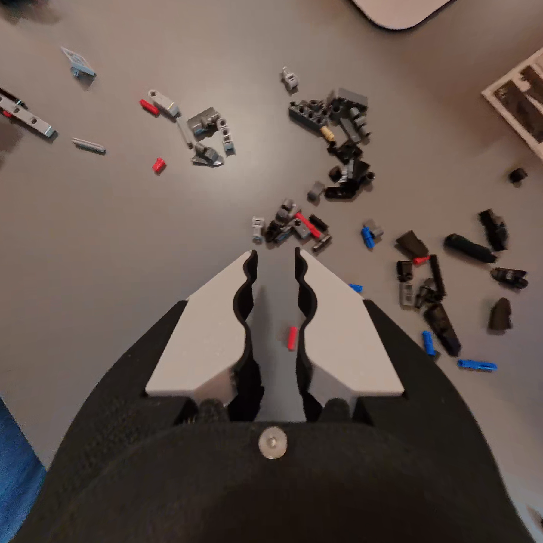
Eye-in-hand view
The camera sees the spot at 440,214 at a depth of 185 mm.
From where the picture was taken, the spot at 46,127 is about 187 mm away.
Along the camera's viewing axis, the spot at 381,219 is 185 mm out.
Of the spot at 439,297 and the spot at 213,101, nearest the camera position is the spot at 439,297.
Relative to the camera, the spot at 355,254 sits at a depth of 181 mm.
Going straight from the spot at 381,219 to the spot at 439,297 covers 70 mm.
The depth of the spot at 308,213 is 186 mm.
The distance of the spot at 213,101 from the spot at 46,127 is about 126 mm.
